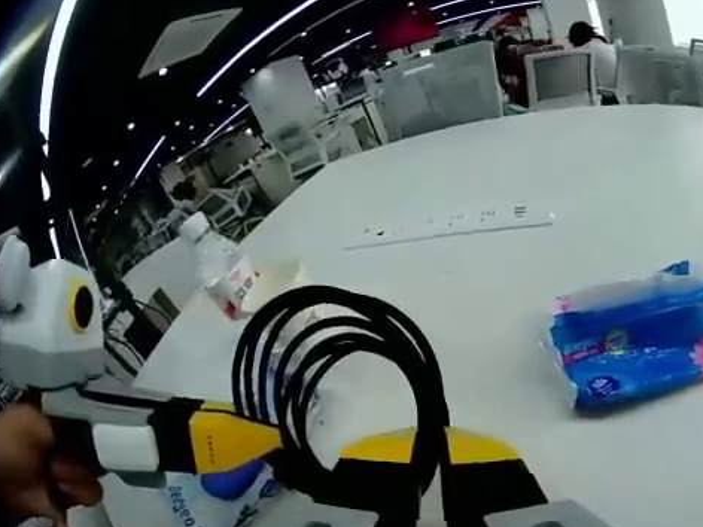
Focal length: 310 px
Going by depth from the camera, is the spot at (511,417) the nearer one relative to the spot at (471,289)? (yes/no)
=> Yes.
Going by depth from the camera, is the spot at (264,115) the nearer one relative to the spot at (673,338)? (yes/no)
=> No.
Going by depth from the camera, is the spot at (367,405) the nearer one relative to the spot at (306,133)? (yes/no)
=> Yes.
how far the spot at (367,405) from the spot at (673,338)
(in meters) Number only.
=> 0.244
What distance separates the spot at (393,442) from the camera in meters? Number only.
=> 0.092
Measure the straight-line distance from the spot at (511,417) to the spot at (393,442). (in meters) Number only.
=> 0.129
